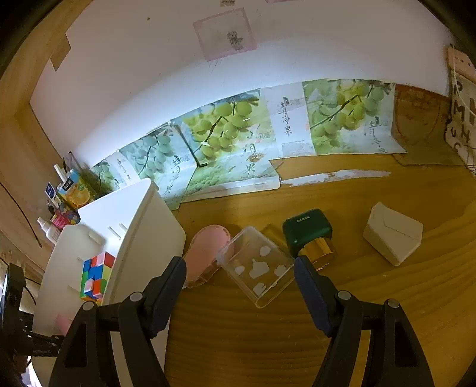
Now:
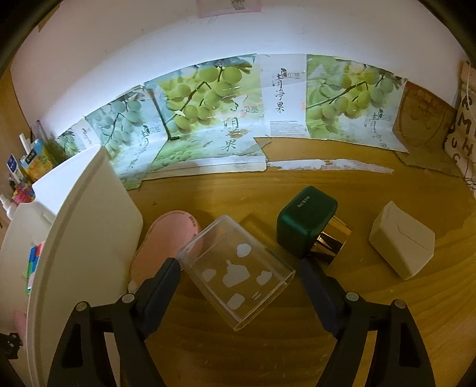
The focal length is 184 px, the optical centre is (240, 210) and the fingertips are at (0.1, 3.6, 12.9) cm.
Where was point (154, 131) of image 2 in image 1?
[184, 159]
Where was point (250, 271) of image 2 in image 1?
[269, 266]
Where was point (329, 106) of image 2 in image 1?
[329, 123]
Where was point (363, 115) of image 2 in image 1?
[361, 126]
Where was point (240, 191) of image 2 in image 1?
[260, 206]
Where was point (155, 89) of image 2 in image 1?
[180, 125]
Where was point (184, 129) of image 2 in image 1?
[210, 156]
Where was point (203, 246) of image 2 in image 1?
[234, 250]
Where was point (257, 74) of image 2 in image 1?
[264, 105]
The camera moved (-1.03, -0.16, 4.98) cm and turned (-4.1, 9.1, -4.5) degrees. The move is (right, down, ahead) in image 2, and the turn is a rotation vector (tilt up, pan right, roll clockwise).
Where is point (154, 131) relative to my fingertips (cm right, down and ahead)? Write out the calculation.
In image 1: (184, 159)
Lens distortion: too large to triangulate
Depth: about 25.8 cm
Right of the camera: about -14.2 cm
Down from the camera: about -13.1 cm
Offset = (right, down, depth) - fingertips = (-14.2, -13.1, 25.8) - (0.1, 3.6, 12.9) = (-14.3, -16.7, 12.9) cm
If I closed now, would that point be between the fingertips? no
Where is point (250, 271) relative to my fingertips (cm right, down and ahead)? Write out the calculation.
In image 1: (269, 266)
Lens distortion: small
With the camera's turn undone = (269, 266) rotated by (4.1, -9.1, 4.5) degrees = (235, 252)
Disparity in y = 252 - 271 = -19 px
Pixels from centre = 252 - 210 = 42 px
Depth = (focal length * move down - pixels from centre * move ahead) / disparity = (184 * (-0.16) - 42 * 4.98) / (-19) = (-29.44 - 209.16) / (-19) = -238.6 / (-19) = 12.6 cm
Right of the camera: about 0.7 cm
Down from the camera: about 4.3 cm
Offset = (right, down, depth) - fingertips = (0.7, 4.3, 12.6) - (0.1, 3.6, 12.9) = (0.6, 0.7, -0.3) cm
If I closed now, would that point be between the fingertips? yes
